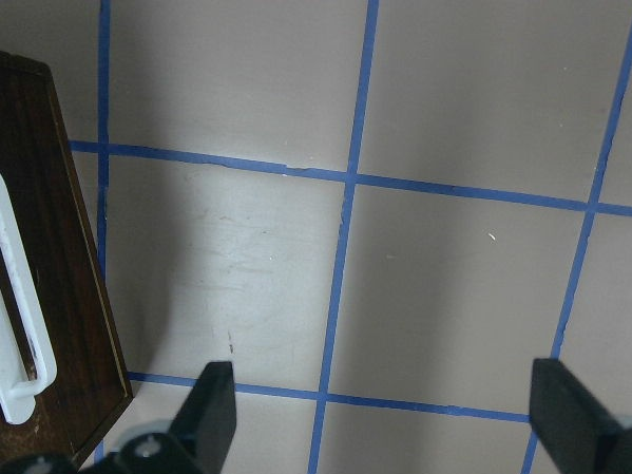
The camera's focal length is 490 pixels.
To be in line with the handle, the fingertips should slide 24 cm left.
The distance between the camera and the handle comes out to 34 cm.
